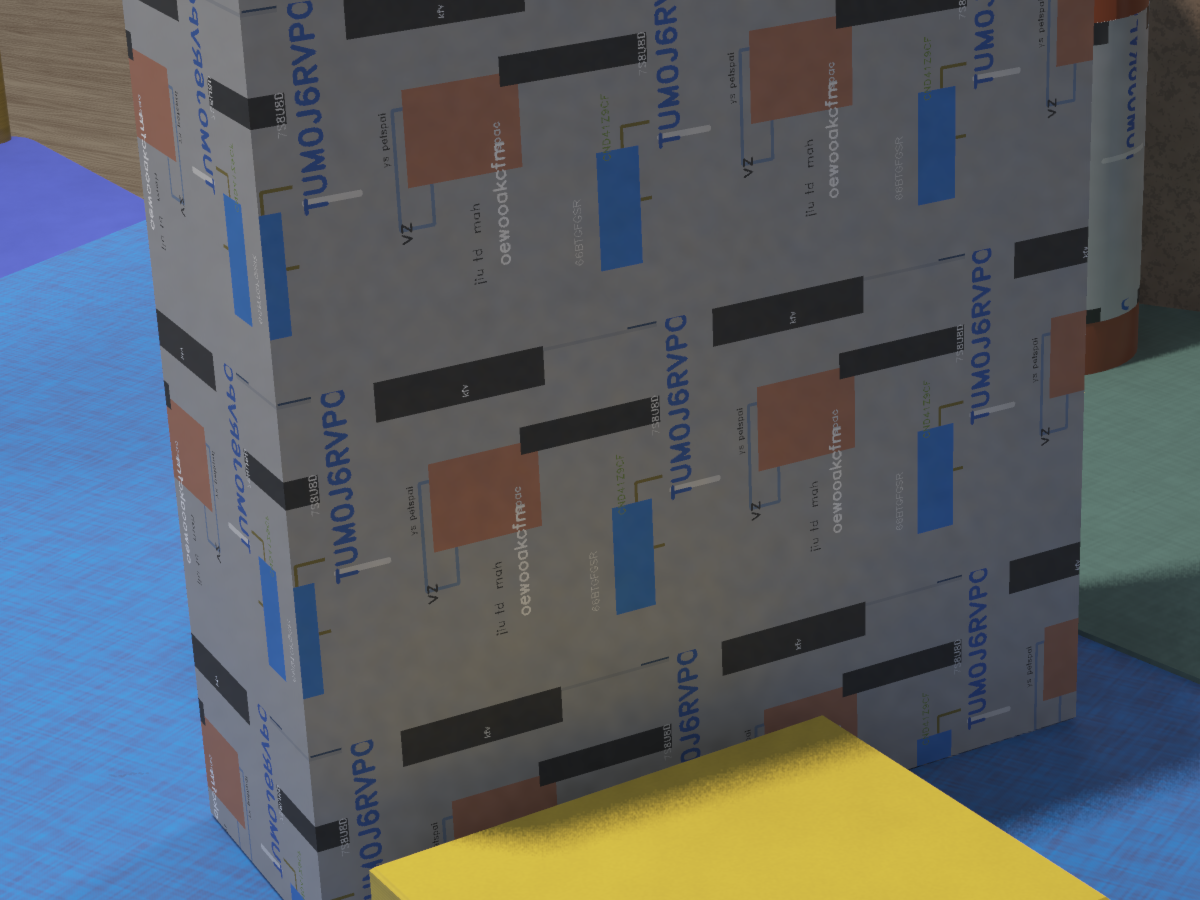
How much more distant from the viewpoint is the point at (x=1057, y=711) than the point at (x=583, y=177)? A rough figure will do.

Close to 9 centimetres.

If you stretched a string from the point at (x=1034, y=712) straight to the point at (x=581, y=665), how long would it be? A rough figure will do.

About 11 centimetres apart.

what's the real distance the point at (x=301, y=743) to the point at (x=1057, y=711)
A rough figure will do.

17 centimetres

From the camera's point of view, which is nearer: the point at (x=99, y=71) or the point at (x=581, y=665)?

Should be the point at (x=581, y=665).

